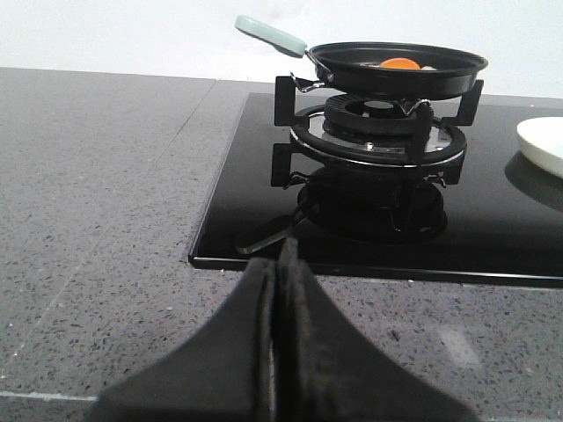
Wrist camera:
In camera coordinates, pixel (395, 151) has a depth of 39.7 centimetres.
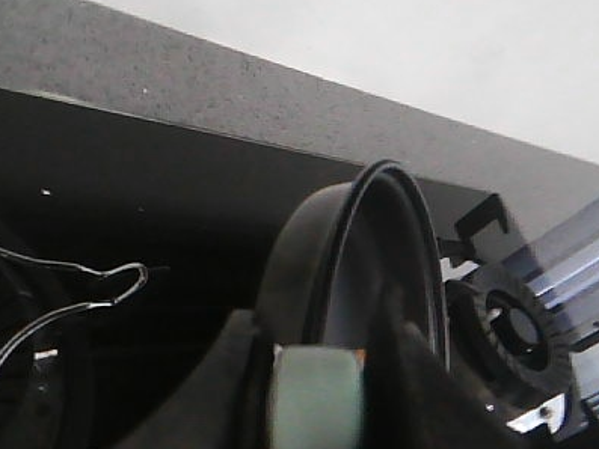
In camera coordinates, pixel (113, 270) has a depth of 40.6 centimetres.
